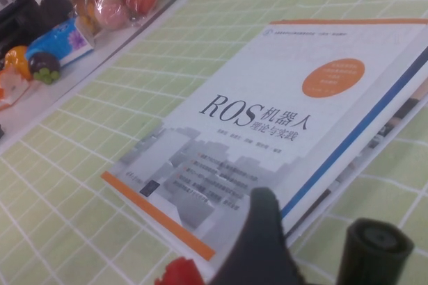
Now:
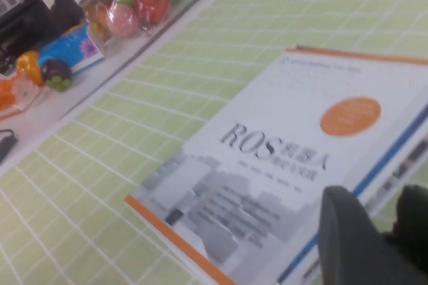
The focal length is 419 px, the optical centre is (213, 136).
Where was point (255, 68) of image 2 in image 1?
[240, 46]
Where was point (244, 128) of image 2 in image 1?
[225, 98]
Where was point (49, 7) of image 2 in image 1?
[39, 3]
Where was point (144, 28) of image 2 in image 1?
[133, 18]
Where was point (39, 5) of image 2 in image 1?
[30, 4]
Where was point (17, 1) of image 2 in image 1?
[9, 0]
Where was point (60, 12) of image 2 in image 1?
[52, 10]
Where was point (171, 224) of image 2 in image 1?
[146, 195]
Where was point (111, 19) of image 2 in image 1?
[100, 11]
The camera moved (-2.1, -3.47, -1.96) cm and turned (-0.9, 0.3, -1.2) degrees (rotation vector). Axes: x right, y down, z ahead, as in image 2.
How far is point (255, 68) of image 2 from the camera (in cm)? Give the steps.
Match in image 1: (240, 46)
Lens distortion: small
Corrected for the turn = (240, 46) rotated by (0.9, -0.3, 1.2) degrees = (240, 40)
Shift in y = 40 - 68 = -28 px
Pixels from centre = 40 - 136 = -96 px
Depth = (focal length * move down - pixels from centre * move ahead) / shift = (419 * (-3.47) - (-96) * (-1.96)) / (-28) = (-1453.93 - 188.16) / (-28) = -1642.09 / (-28) = 58.6 cm
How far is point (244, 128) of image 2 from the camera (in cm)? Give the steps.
Match in image 1: (225, 98)
Lens distortion: small
Corrected for the turn = (225, 98) rotated by (0.9, -0.3, 1.2) degrees = (224, 92)
Shift in y = 92 - 128 = -36 px
Pixels from centre = 92 - 136 = -44 px
Depth = (focal length * move down - pixels from centre * move ahead) / shift = (419 * (-3.47) - (-44) * (-1.96)) / (-36) = (-1453.93 - 86.24) / (-36) = -1540.17 / (-36) = 42.8 cm
